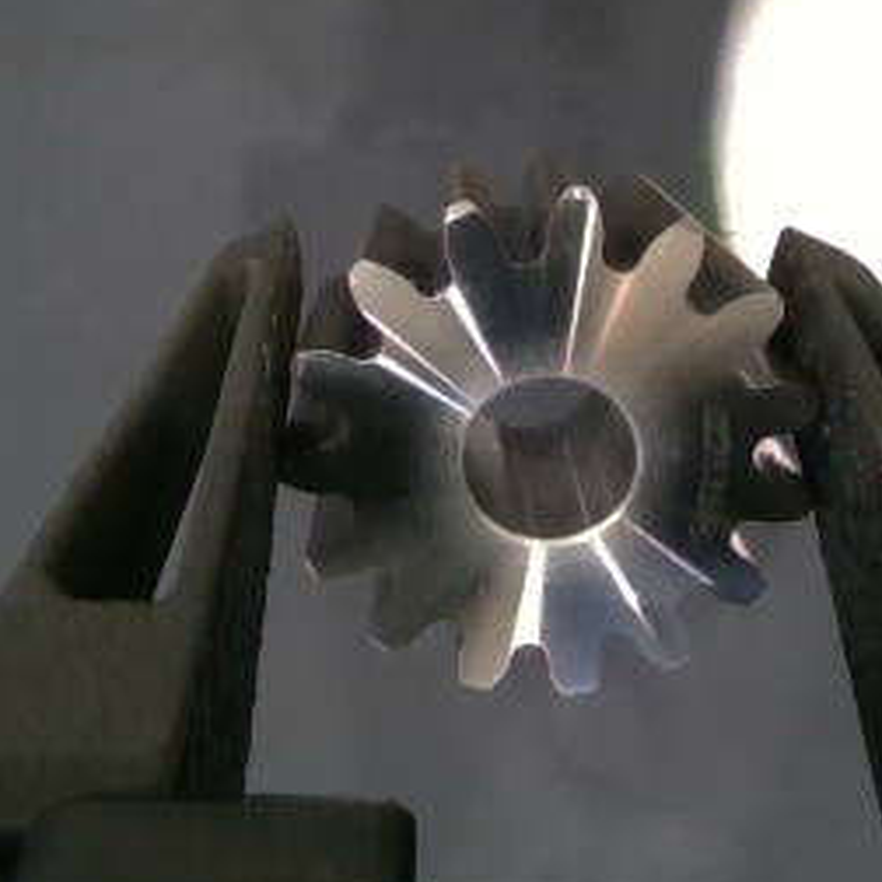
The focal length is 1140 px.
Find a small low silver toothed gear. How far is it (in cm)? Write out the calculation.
Location: (463, 477)
Edges: (520, 207), (581, 690)
Apparent size = sqrt((581 - 520)**2 + (690 - 207)**2) = 487 px
True size ~ 4.8 cm
Depth = focal length * true size / apparent size = 1140 * 4.8 / 487 = 11.2 cm
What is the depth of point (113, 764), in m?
0.066
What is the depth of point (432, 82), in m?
0.198
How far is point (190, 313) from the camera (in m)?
0.100
